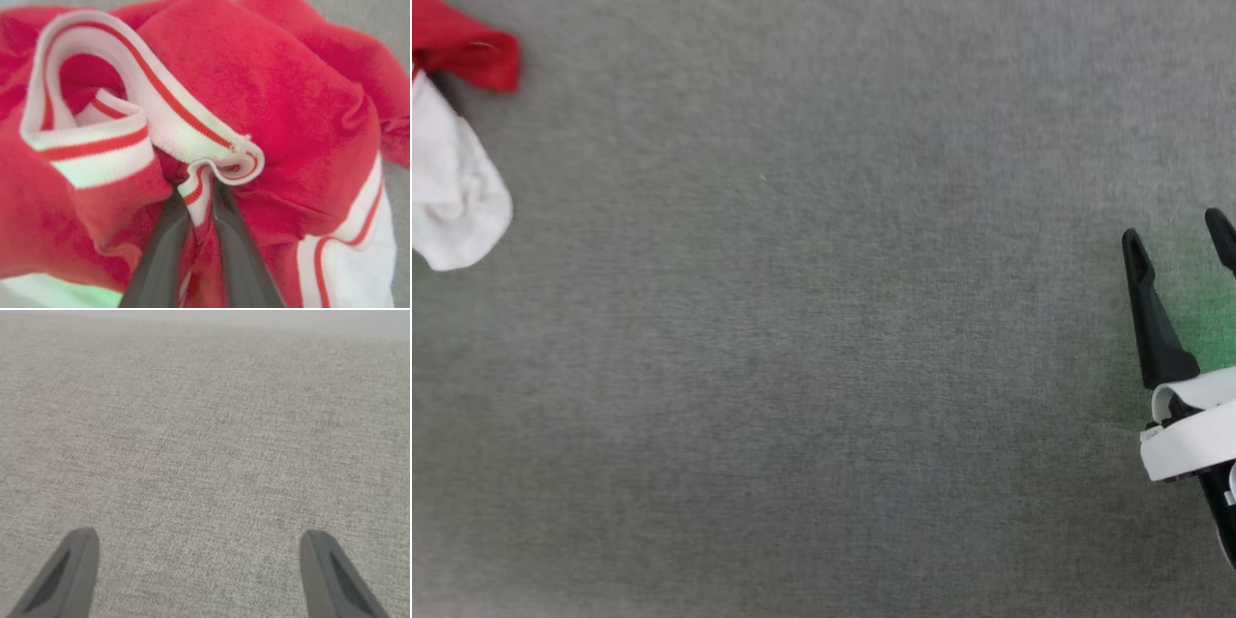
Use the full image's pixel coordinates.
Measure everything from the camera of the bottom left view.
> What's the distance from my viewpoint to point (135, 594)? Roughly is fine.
Around 15 centimeters.
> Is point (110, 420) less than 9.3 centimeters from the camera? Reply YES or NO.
NO.
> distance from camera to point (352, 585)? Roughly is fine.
Around 9 centimeters.
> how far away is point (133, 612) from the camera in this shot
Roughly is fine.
Around 14 centimeters.
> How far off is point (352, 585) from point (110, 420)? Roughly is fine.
Around 14 centimeters.
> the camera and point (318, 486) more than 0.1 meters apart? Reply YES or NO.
YES.
